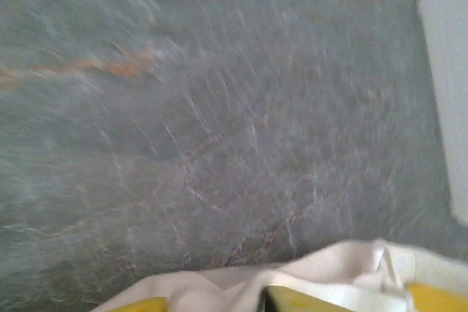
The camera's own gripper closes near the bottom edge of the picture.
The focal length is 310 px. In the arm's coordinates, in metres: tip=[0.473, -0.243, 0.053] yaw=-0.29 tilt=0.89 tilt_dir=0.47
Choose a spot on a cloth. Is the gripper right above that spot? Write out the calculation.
Cloth: at (360, 276)
Where the gripper would land: (215, 303)
Gap right in the image: about 0.084 m
Gap up in the image: about -0.001 m
Image right, in the arm's axes = (cos(yaw), sin(yaw)) = (cos(-0.29), sin(-0.29)) = (0.958, -0.286)
Image up, in the arm's axes = (-sin(yaw), cos(yaw)) = (0.286, 0.958)
Move = gap right * image right + gap up * image up = 0.084 * (0.958, -0.286) + (-0.001) * (0.286, 0.958) = (0.080, -0.025) m
New position = tip + move = (0.473, -0.243) + (0.080, -0.025) = (0.553, -0.268) m
Length of the move = sqrt(0.080^2 + (-0.025)^2) = 0.084 m
Lined up (within 0.02 m)? 0.084 >= 0.02, so no
